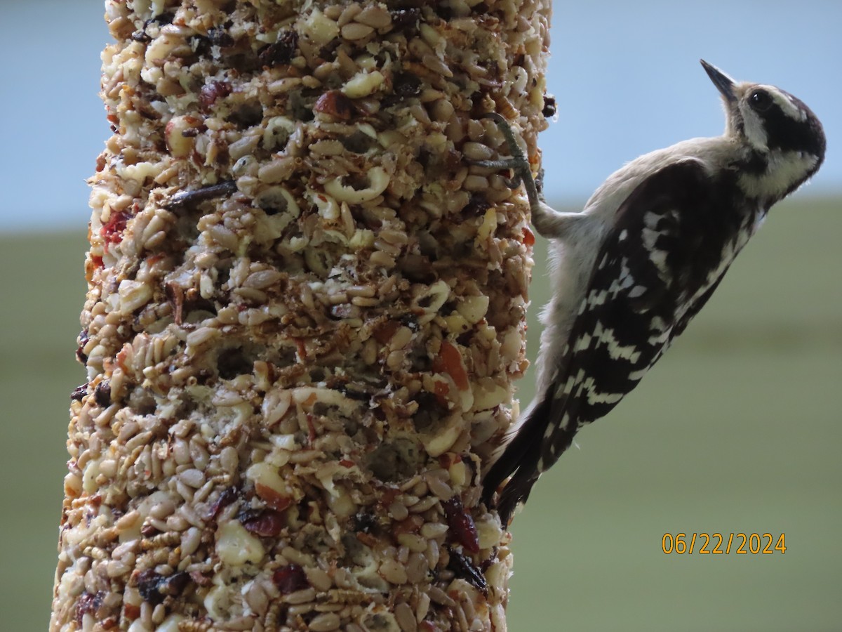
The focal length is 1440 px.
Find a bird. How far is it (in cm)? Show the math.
Location: (641, 262)
Edges: (483, 498), (773, 87)
Apparent size = √((773 - 483)² + (498 - 87)²) = 503 px
Real size ≈ 15.4 cm
Distance = focal length × real size / apparent size = 1440 × 15.4 / 503 = 44.1 cm
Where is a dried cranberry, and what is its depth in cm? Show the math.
Location: (462, 524)
Edges: (450, 500), (475, 552)
Apparent size = √((475 - 450)² + (552 - 500)²) = 58 px
Real size ≈ 1.4 cm
Distance = focal length × real size / apparent size = 1440 × 1.4 / 58 = 34.8 cm
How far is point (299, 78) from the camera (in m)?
0.34
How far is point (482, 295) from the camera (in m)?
0.36
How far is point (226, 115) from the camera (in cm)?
34.3
